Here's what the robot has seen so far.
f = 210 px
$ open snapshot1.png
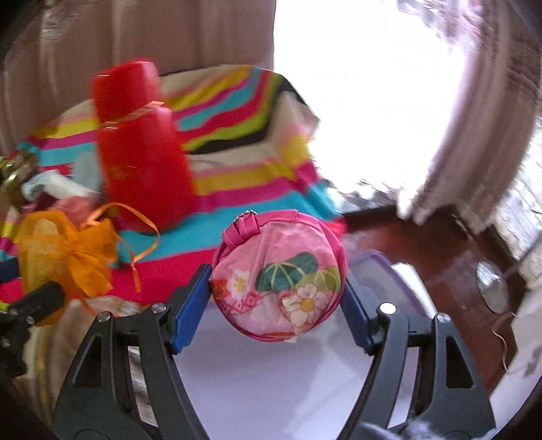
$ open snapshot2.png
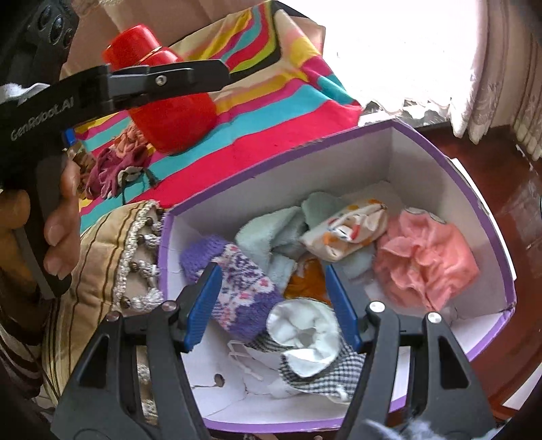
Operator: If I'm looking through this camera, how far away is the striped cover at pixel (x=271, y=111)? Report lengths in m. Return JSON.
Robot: {"answer_m": 0.286}
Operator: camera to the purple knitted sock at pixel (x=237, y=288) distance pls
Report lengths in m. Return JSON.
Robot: {"answer_m": 0.204}
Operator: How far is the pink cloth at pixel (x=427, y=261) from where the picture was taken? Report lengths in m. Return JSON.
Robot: {"answer_m": 0.152}
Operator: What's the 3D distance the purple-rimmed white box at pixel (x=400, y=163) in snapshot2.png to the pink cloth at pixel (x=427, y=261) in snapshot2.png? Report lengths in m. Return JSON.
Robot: {"answer_m": 0.132}
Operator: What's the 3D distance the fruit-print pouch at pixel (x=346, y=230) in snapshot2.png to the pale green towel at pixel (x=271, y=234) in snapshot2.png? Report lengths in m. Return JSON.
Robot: {"answer_m": 0.087}
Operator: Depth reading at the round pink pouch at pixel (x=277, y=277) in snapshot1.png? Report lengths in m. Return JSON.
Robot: {"answer_m": 0.091}
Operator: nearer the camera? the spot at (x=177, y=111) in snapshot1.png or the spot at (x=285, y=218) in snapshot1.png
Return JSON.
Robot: {"answer": "spot at (x=285, y=218) in snapshot1.png"}
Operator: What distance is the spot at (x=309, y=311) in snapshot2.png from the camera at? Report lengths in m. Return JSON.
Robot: {"answer_m": 0.153}
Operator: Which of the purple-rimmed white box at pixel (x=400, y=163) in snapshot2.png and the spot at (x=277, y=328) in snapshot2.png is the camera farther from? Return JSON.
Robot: {"answer": "purple-rimmed white box at pixel (x=400, y=163) in snapshot2.png"}
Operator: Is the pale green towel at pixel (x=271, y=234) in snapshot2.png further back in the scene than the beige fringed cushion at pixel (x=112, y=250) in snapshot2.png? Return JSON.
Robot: {"answer": true}
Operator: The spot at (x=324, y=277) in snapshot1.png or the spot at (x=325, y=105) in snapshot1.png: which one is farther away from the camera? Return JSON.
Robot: {"answer": "spot at (x=325, y=105) in snapshot1.png"}
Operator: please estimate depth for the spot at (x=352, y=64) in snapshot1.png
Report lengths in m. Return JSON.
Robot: {"answer_m": 0.585}
